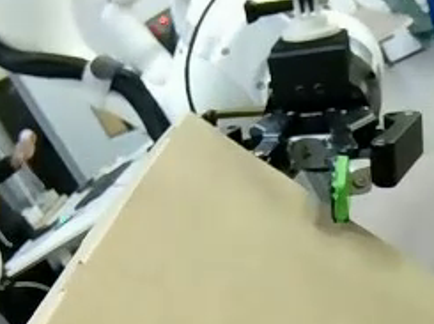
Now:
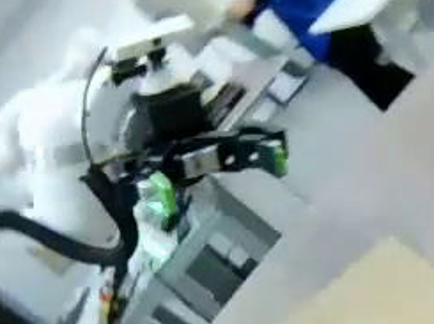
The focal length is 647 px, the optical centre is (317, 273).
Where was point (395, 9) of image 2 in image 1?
out of view
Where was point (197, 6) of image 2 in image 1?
out of view
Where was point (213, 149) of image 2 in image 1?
moved
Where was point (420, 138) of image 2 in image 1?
out of view
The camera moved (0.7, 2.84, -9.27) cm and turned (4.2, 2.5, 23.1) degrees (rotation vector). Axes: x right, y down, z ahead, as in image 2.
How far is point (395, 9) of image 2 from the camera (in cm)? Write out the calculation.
In image 1: out of view, so can't triangulate
Estimated depth ≈ 151.1 cm
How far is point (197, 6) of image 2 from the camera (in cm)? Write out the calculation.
In image 1: out of view, so can't triangulate
Estimated depth ≈ 555.7 cm
